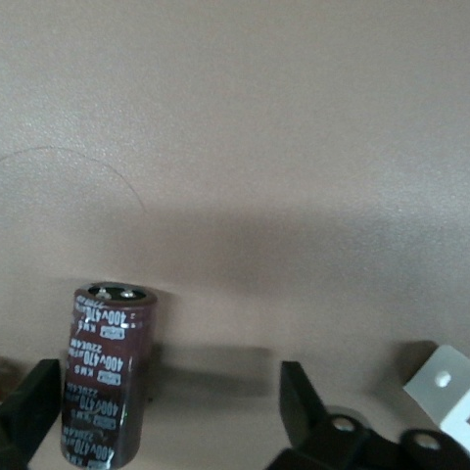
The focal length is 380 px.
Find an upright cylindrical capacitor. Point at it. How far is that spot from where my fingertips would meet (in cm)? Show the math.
Where the fingertips would meet: pixel (170, 382), depth ≈ 16.4 cm
Upright cylindrical capacitor: pixel (106, 373), depth ≈ 12.8 cm
Ahead = object depth − fingertip depth = 12.8 − 16.4 = -3.6 cm
Right of the fingertips ≈ -1.9 cm
Down from the fingertips ≈ -1.7 cm
Total distance = √(ahead² + right² + down²) = √((-3.6)² + (-1.9)² + (-1.7)²) = 4.4 cm
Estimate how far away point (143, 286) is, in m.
0.153
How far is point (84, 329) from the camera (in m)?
0.128
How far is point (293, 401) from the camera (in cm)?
13.0
